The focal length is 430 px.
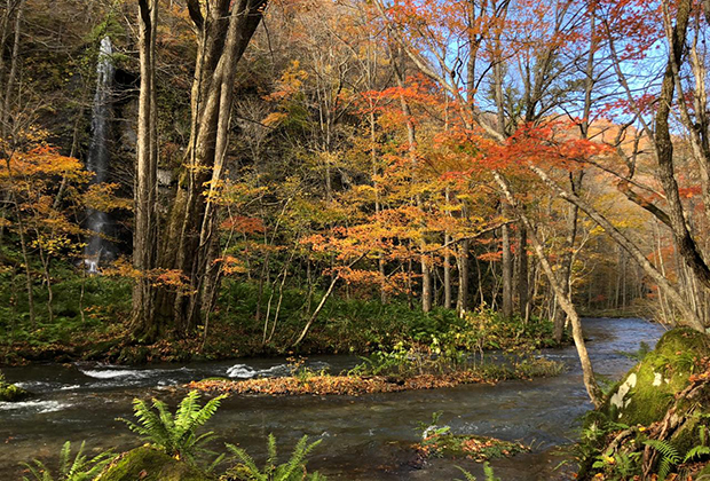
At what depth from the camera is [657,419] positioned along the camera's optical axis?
11.0 ft

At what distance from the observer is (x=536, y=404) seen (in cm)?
775

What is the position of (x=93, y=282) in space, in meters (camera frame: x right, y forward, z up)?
(-8.60, 14.14, -1.37)

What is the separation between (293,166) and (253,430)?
54.7ft

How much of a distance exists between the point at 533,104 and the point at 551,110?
6.60 ft

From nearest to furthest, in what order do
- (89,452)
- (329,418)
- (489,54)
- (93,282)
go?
(89,452), (329,418), (489,54), (93,282)

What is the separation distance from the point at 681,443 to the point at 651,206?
3.67 meters

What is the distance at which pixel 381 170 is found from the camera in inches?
783

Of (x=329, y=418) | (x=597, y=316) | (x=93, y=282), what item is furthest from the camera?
(x=597, y=316)

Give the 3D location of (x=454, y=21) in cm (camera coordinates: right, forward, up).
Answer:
(236, 1023, 521)

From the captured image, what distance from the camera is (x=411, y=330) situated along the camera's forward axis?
586 inches

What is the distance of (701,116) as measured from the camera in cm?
411

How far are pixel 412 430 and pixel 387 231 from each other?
7.07 metres

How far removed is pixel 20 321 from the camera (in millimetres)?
11023

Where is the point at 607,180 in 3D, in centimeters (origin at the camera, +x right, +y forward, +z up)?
(1062, 1809, 253)

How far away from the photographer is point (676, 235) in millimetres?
4477

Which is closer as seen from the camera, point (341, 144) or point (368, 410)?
point (368, 410)

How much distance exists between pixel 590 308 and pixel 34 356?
141ft

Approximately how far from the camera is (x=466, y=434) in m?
5.80

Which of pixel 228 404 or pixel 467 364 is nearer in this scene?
pixel 228 404

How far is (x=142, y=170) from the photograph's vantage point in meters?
11.7

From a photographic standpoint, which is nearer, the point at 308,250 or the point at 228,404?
the point at 228,404

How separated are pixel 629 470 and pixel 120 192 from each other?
876 inches
